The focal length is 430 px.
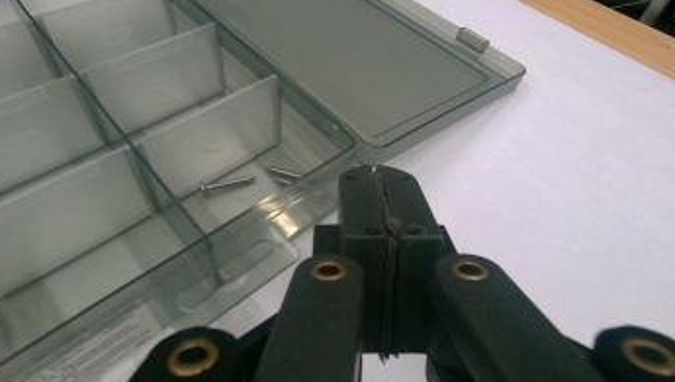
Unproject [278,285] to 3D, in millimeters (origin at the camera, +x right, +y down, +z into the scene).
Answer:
(-23, 36, 167)

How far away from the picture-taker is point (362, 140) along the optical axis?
214 mm

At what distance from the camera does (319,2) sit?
0.29 metres

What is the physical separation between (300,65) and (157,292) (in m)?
0.16

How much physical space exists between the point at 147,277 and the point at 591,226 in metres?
0.19

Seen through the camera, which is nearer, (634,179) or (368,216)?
(368,216)

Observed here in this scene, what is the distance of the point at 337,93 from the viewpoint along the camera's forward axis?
23.5 cm

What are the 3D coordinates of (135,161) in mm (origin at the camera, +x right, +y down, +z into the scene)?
(-72, -11, 152)

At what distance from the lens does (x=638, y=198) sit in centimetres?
20.9

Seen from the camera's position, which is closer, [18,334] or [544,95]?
[18,334]

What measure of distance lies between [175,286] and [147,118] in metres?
0.11

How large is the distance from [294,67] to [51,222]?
0.486 feet

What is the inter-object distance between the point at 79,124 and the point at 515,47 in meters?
0.26

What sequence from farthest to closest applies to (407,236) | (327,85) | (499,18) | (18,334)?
1. (499,18)
2. (327,85)
3. (18,334)
4. (407,236)

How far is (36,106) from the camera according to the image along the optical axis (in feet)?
0.54

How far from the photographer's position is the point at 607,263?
185mm

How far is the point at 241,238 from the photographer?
0.14 meters

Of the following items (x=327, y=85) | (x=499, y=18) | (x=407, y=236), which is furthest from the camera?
(x=499, y=18)

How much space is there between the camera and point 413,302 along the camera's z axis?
79 millimetres

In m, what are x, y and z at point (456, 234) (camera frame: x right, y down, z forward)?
(0.052, 0.019, 0.188)

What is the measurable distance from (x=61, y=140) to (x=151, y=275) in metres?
0.10

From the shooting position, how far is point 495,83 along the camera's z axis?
252 millimetres

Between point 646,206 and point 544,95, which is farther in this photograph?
point 544,95
